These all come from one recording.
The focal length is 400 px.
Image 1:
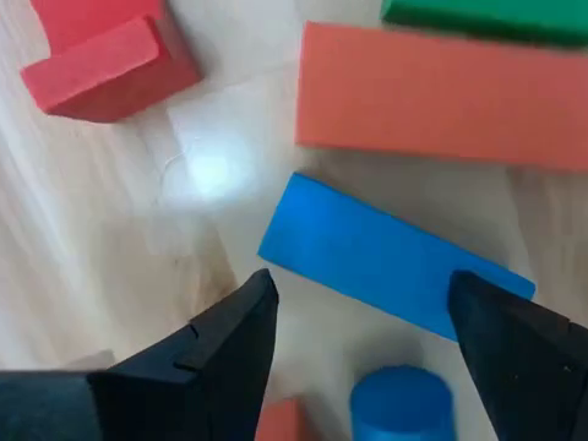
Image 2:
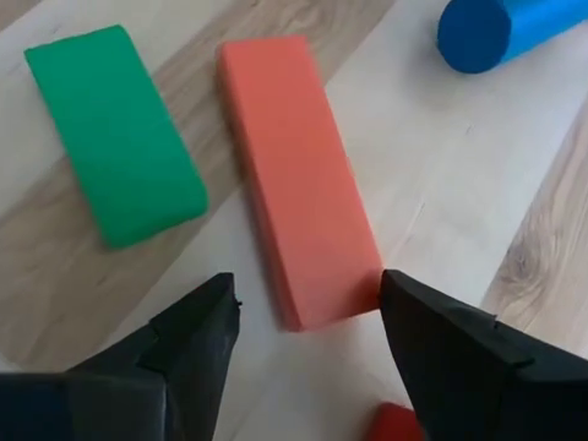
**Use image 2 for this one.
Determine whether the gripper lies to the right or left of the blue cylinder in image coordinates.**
Left

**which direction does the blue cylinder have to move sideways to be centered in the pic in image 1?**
Left

